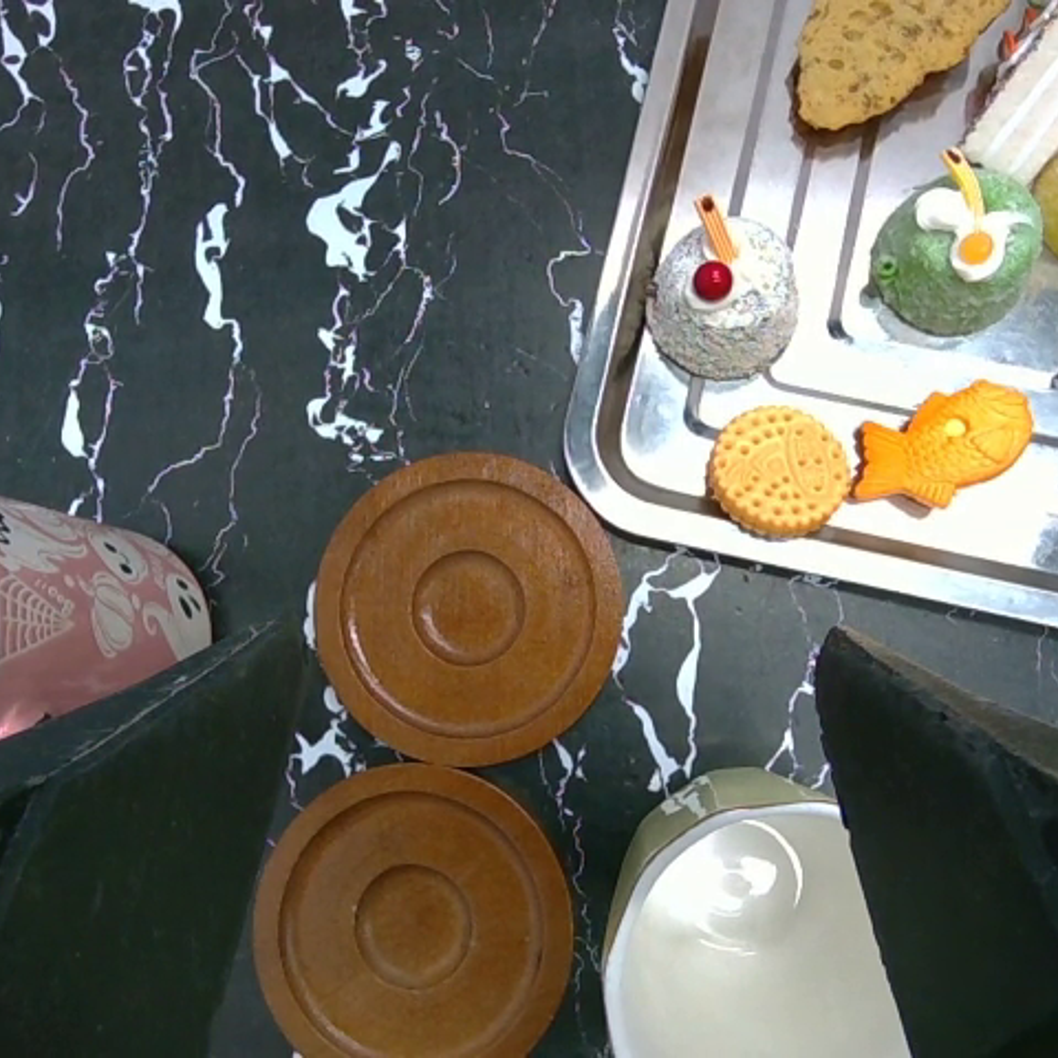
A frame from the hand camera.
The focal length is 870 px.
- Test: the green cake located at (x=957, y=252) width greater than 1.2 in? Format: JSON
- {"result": true}
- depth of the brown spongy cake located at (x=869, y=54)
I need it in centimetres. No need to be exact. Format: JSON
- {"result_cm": 31}
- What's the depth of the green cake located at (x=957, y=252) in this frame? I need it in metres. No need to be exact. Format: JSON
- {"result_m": 0.28}
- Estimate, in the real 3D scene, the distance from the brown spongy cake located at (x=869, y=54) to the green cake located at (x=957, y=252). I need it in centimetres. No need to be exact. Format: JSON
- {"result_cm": 9}
